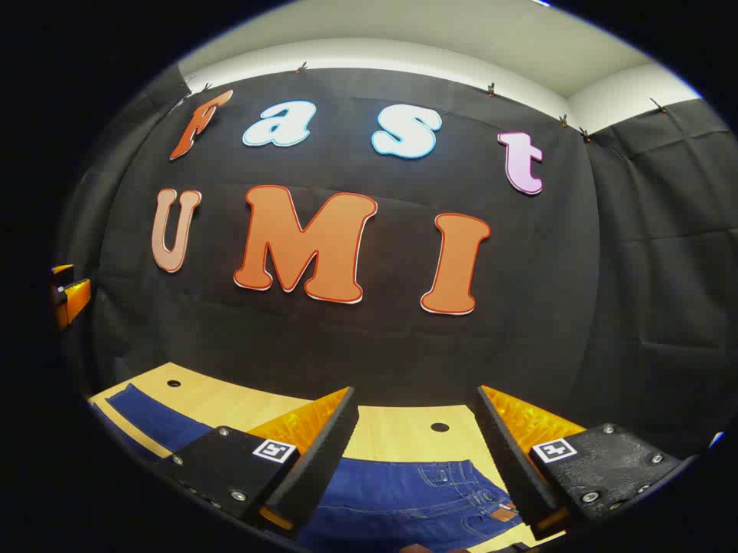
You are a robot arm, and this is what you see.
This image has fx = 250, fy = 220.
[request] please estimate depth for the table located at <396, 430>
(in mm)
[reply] 532 mm.
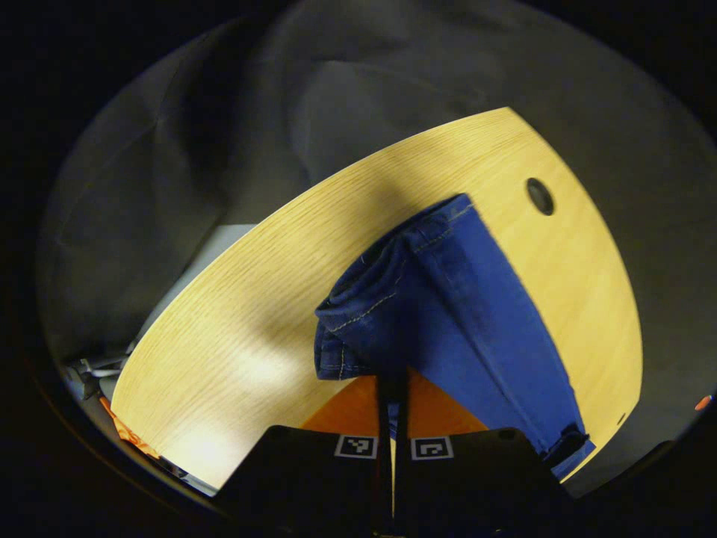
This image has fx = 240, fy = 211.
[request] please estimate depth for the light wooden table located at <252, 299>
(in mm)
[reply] 145 mm.
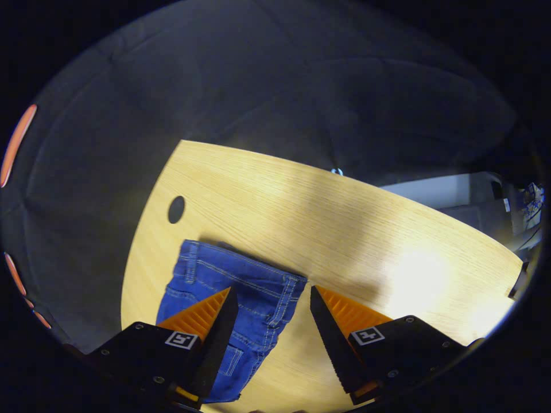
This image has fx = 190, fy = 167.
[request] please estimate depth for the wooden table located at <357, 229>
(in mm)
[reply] 163 mm.
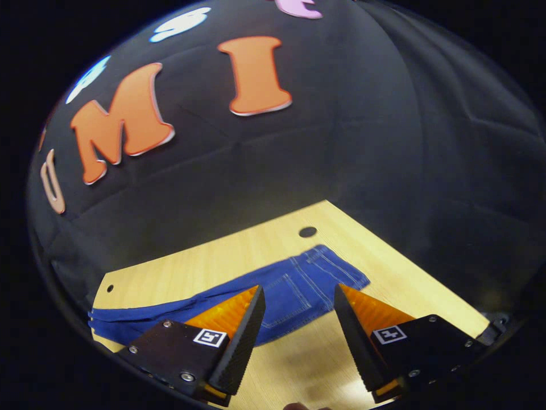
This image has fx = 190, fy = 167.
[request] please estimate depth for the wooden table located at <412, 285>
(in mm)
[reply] 245 mm.
